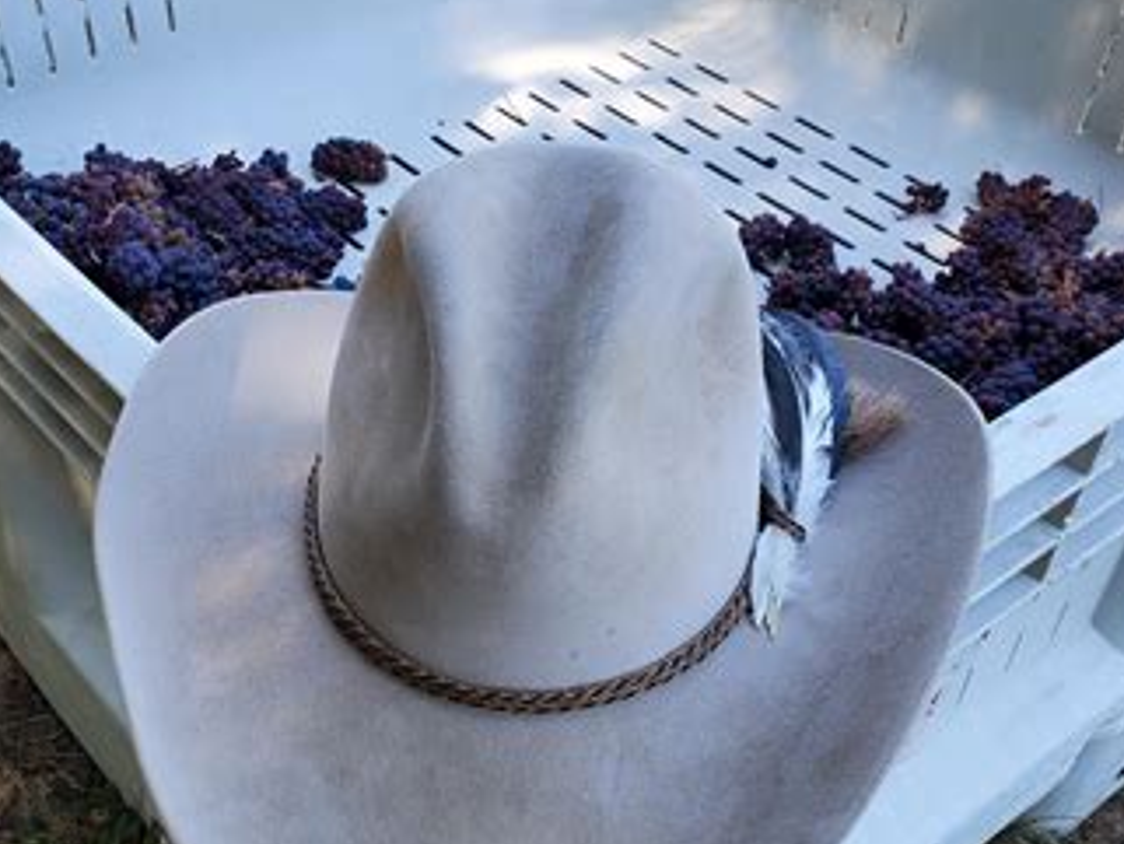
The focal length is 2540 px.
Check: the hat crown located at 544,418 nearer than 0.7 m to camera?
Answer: No
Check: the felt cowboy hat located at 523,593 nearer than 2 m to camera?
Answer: Yes
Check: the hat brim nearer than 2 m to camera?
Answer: Yes
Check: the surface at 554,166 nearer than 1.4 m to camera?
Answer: Yes
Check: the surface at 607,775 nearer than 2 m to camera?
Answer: Yes
